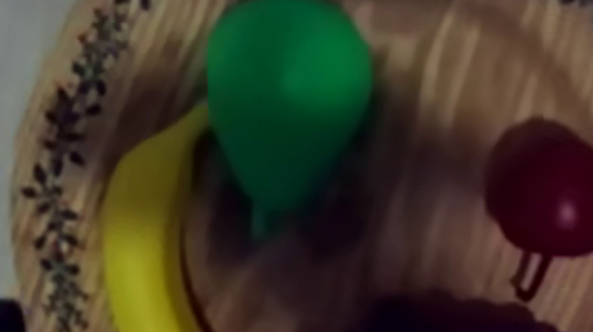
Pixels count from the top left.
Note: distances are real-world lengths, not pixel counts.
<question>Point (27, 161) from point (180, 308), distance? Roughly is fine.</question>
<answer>Around 10 cm.</answer>
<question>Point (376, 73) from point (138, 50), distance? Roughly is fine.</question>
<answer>Around 10 cm.</answer>
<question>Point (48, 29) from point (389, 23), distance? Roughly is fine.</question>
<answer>Around 15 cm.</answer>
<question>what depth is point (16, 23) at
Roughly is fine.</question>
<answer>Around 32 cm.</answer>
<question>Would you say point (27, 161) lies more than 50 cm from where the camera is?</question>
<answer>No.</answer>
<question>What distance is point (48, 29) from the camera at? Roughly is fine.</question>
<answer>Around 32 cm.</answer>
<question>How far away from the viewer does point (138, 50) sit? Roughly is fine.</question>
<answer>Around 31 cm.</answer>
